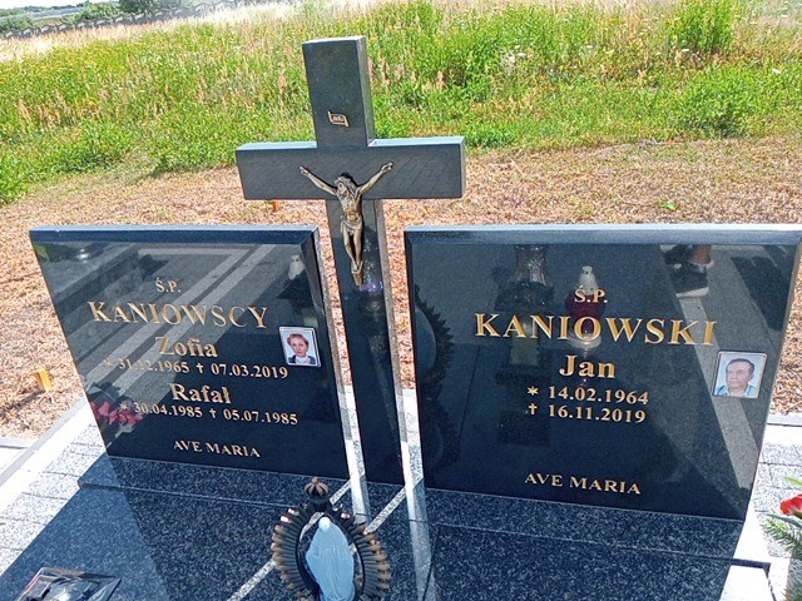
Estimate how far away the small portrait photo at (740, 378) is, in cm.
123.6
